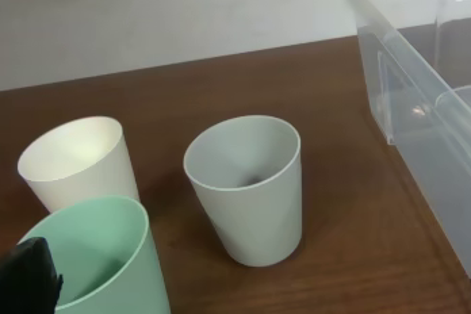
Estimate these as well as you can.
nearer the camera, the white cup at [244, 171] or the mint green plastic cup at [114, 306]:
The mint green plastic cup
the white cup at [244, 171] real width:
65 millimeters
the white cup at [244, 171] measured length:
100 millimeters
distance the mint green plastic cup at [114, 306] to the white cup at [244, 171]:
139 millimeters
